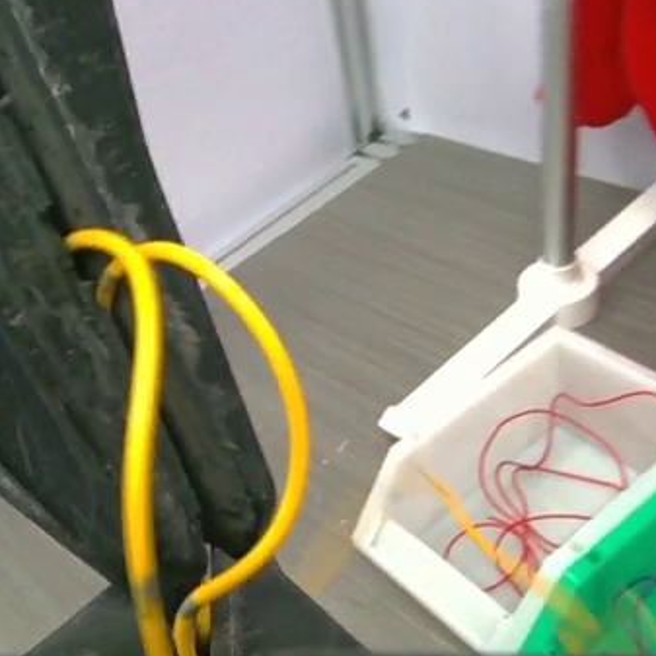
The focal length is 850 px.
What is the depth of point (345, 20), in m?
0.857
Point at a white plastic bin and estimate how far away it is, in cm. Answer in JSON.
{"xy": [561, 376], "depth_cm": 52.7}
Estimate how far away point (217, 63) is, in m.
0.798
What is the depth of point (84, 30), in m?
0.081
